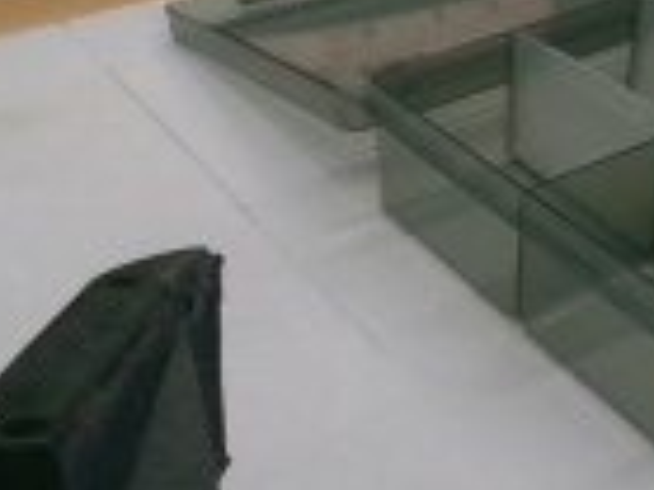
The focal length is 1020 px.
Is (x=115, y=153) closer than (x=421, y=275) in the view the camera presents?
No

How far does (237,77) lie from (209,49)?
13mm

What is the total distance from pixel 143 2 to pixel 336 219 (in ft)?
0.652

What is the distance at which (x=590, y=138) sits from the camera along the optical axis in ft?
0.887

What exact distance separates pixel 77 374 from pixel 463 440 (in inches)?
5.93

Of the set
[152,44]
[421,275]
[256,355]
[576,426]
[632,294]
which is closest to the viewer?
[632,294]

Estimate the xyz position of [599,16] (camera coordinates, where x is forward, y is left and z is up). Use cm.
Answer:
(29.6, -8.1, 6.7)

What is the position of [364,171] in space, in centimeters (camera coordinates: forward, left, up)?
(30.7, -1.2, 2.2)

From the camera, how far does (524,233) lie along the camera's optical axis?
8.68 inches

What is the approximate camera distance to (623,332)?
0.690ft

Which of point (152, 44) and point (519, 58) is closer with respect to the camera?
point (519, 58)

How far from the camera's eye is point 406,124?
0.253 meters

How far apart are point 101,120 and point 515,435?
7.32 inches

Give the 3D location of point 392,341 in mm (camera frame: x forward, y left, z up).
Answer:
(245, -16, -23)

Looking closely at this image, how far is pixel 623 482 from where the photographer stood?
205 mm

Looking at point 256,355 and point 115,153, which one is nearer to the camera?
point 256,355

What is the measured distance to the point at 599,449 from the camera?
21.3 centimetres

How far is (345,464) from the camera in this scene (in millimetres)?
215

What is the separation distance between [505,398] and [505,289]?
30 millimetres

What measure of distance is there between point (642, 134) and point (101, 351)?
199 mm

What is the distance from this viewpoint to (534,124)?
288 millimetres

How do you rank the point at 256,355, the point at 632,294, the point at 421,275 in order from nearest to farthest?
the point at 632,294 → the point at 256,355 → the point at 421,275

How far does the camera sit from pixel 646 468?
20.7cm
